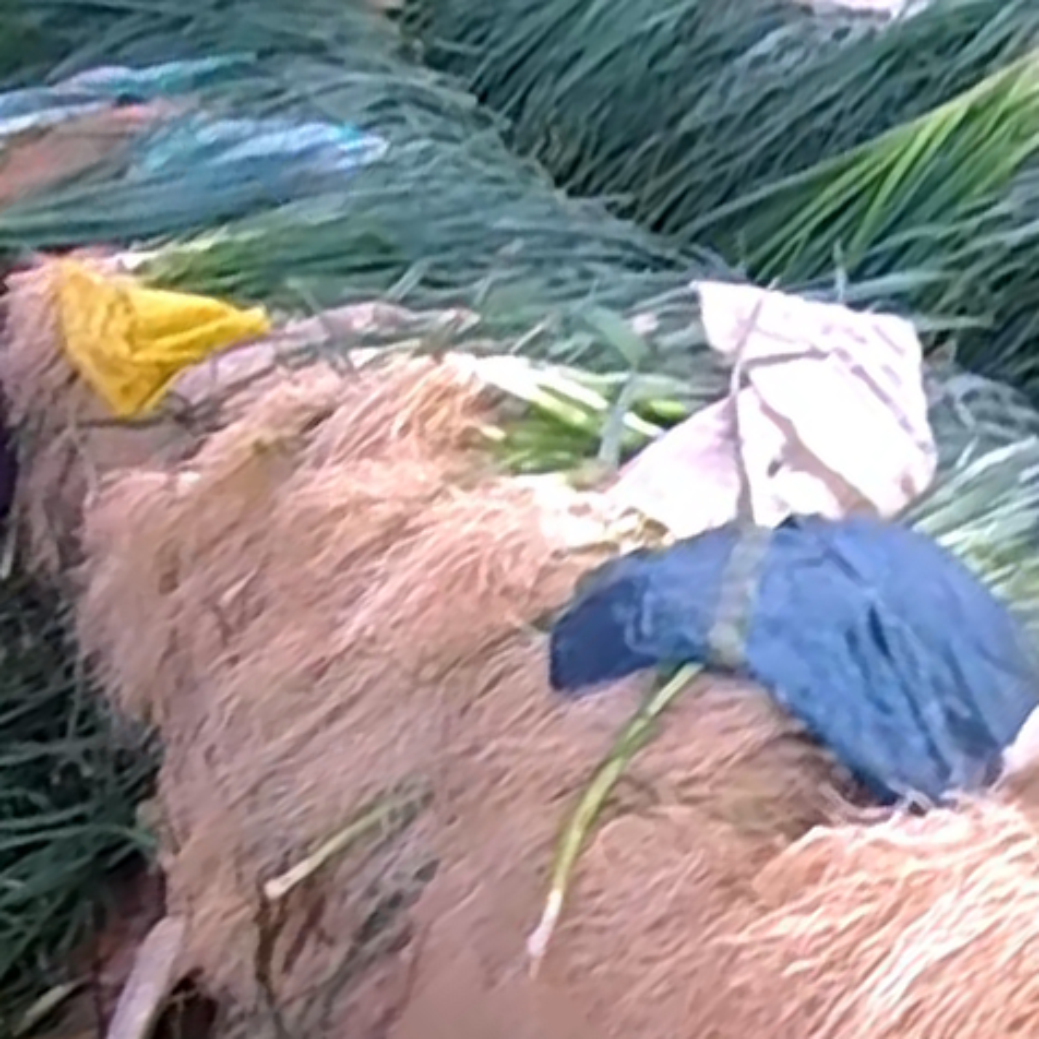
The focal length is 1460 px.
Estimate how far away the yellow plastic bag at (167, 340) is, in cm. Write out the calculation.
Opposite edges: (46, 268), (269, 330)
Actual size: about 20.4 cm
Size in the image = sqrt((269 - 46)^2 + (330 - 268)^2) = 231 px
Depth = focal length * actual size / size in the image = 1460 * 20.4 / 231 = 128.9 cm
